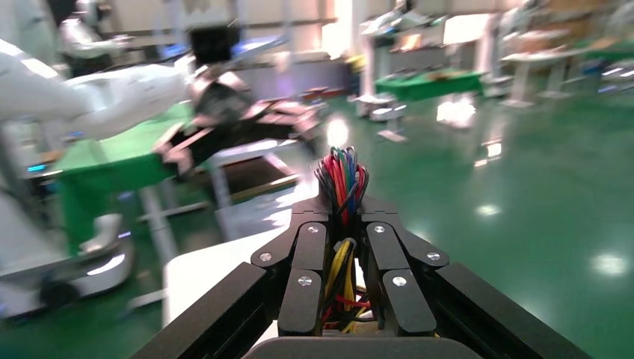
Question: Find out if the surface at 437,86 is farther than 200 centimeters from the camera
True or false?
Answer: true

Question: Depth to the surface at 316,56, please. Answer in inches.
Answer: 198.6

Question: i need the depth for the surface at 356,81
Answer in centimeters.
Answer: 534.3

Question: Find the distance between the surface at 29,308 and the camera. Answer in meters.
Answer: 1.757

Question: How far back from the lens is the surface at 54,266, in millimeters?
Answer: 1703

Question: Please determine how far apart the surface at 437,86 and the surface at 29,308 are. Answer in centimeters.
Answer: 336.9

